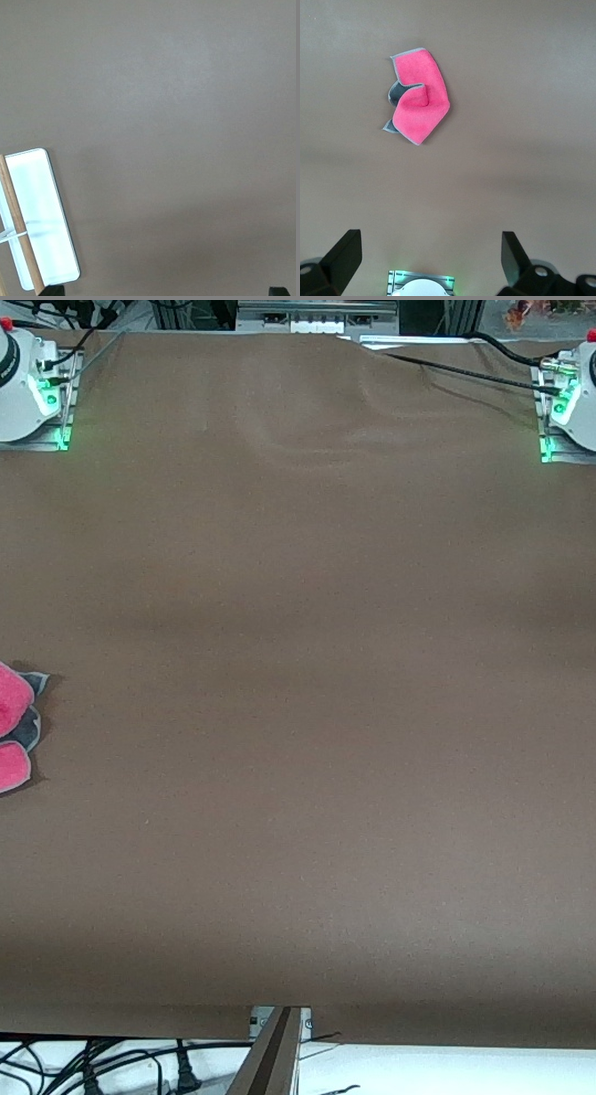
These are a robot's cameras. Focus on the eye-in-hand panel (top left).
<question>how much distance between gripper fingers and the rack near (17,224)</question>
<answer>40.1 cm</answer>
